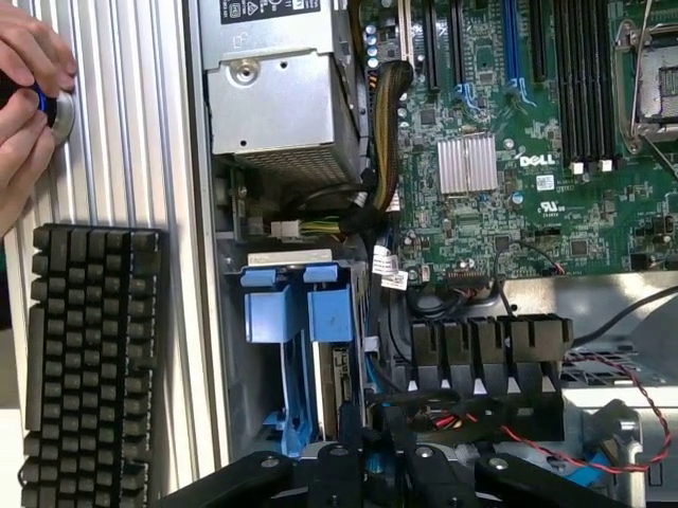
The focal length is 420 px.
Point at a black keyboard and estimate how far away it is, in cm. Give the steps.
Position in the image: (95, 325)
Edge pixels: (29, 365), (152, 372)
Size in pixels = sqrt((152 - 29)**2 + (372 - 365)**2) = 123 px
True size ~ 11.4 cm
Depth = focal length * true size / size in pixels = 420 * 11.4 / 123 = 38.9 cm
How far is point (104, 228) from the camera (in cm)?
37.2
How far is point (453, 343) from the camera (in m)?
0.261
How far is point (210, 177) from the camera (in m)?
0.207
